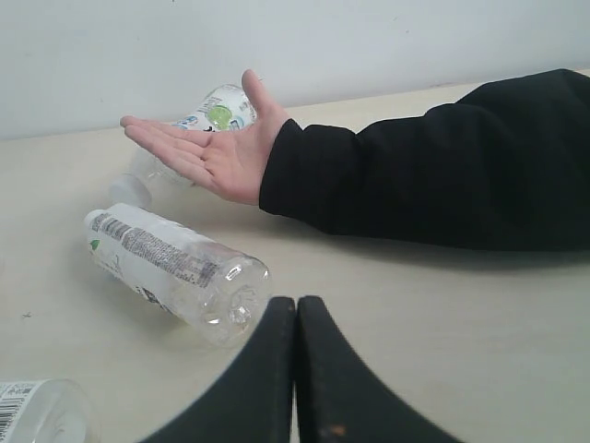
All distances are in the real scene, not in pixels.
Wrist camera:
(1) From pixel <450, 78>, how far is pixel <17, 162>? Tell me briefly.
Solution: Around 0.628 m, point to point.
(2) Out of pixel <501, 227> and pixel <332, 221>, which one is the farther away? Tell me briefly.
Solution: It would be pixel <332, 221>.
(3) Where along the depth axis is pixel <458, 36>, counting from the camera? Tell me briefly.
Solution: 0.597 m or so.
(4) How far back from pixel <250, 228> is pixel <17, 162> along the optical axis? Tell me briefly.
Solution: Around 0.217 m deeper.
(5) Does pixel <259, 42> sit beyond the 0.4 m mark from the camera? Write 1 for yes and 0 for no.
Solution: 1
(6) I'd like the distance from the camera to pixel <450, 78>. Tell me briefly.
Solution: 0.636 m.
